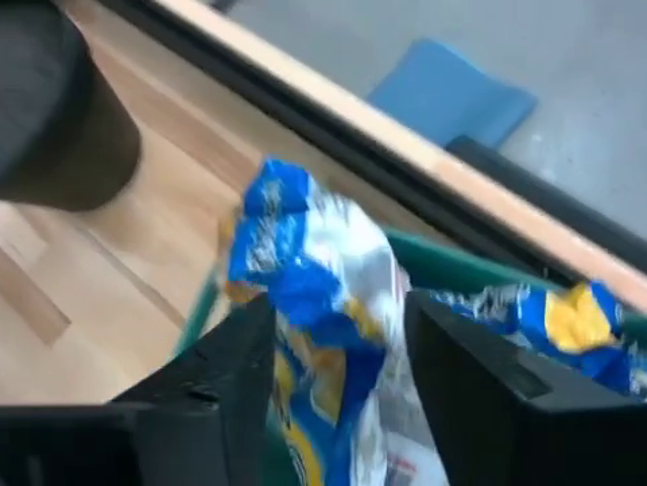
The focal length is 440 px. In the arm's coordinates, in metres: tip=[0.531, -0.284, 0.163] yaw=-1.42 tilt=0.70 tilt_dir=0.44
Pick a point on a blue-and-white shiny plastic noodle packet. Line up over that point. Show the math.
Blue-and-white shiny plastic noodle packet: at (318, 292)
Spot straight below the gripper: (362, 324)
Offset right in the picture ≈ -0.012 m
Offset up in the picture ≈ 0.009 m
Picture right, in the arm's axes = (cos(yaw), sin(yaw)) = (cos(-1.42), sin(-1.42)) = (0.150, -0.989)
Picture up, in the arm's axes = (-sin(yaw), cos(yaw)) = (0.989, 0.150)
Move = offset right × picture right + offset up × picture up = -0.012 × (0.150, -0.989) + 0.009 × (0.989, 0.150) = (0.007, 0.013) m
Goal = tip + move = (0.531, -0.284) + (0.007, 0.013) = (0.538, -0.271) m
Length of the move = √(0.007² + 0.013²) = 0.015 m
Lined up before the move (within 0.02 m)? 0.015 < 0.02, so yes
